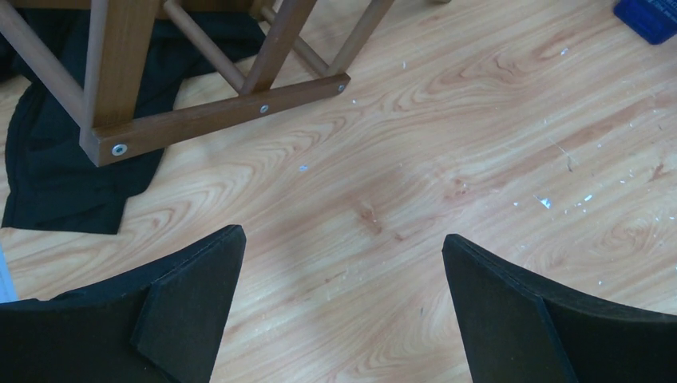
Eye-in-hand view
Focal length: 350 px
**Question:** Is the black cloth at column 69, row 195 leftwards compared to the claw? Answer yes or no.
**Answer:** Yes

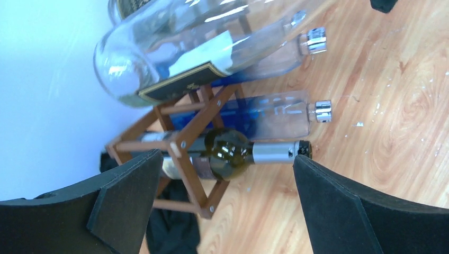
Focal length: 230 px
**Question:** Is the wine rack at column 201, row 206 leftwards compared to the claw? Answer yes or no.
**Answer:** Yes

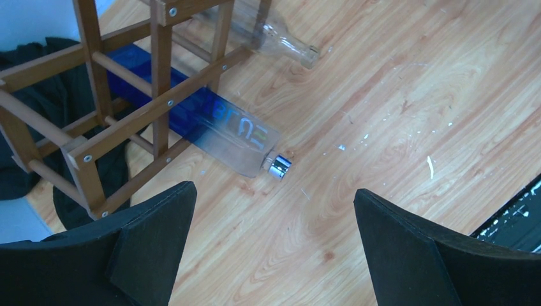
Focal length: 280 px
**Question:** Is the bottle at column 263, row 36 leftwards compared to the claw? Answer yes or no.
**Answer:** Yes

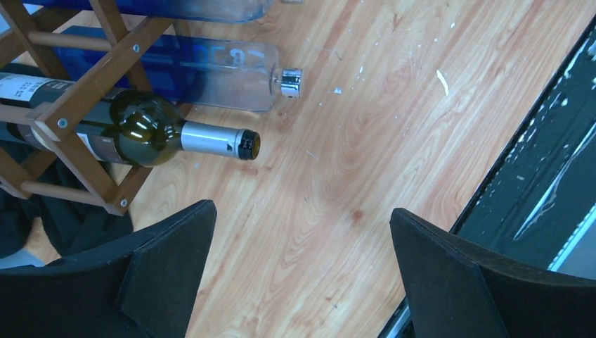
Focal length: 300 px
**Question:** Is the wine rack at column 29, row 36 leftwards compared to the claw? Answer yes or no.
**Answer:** Yes

